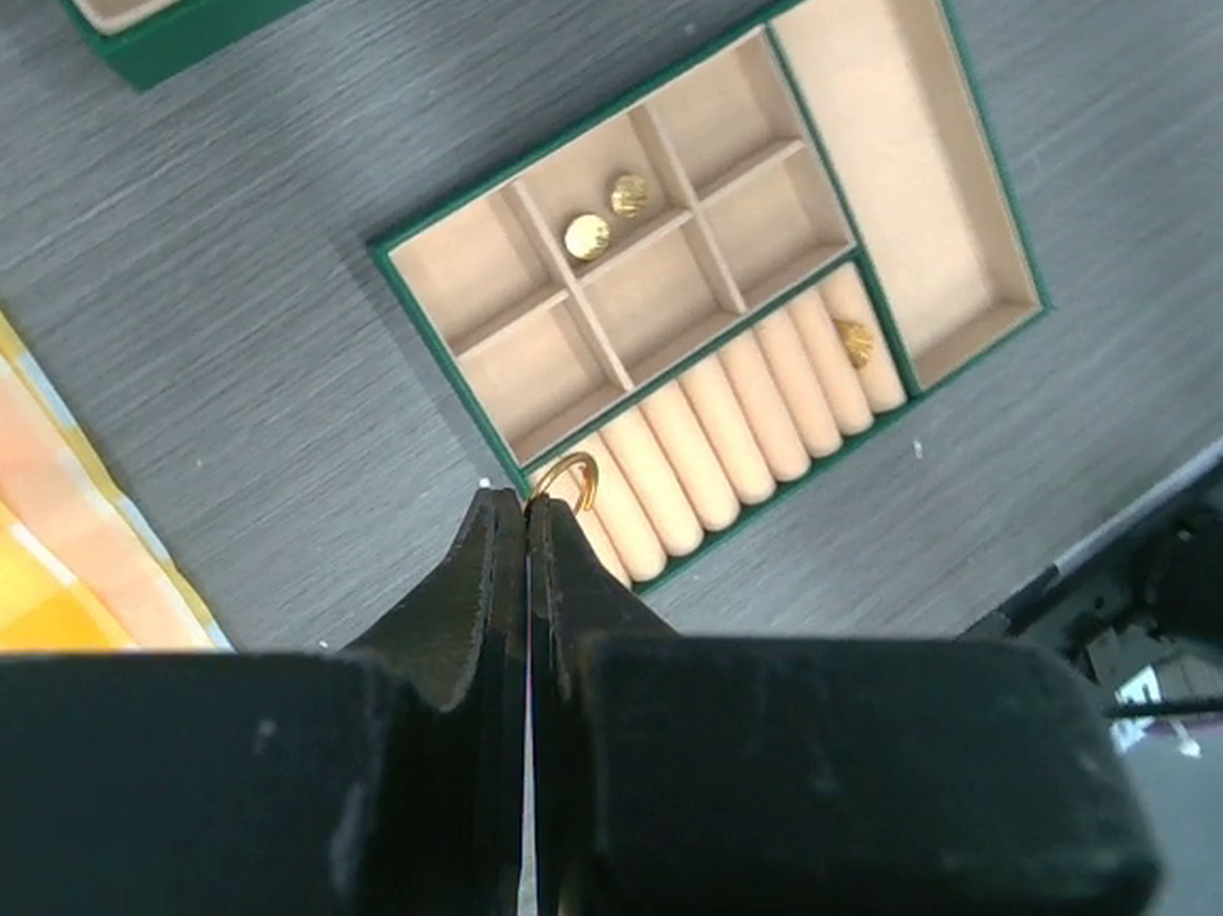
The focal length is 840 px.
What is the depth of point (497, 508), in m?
0.13
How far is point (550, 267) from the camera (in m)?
0.28
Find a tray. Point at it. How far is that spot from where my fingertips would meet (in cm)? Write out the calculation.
Where the fingertips would meet: pixel (524, 512), depth ≈ 14.9 cm
Tray: pixel (904, 150), depth ≈ 31.6 cm
Ahead = object depth − fingertip depth = 31.6 − 14.9 = 16.7 cm
Right of the fingertips ≈ 14.1 cm
Down from the fingertips ≈ -11.7 cm
Straight-line distance = √(ahead² + right² + down²) = √(16.7² + 14.1² + (-11.7)²) = 24.8 cm
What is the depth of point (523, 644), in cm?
8.2
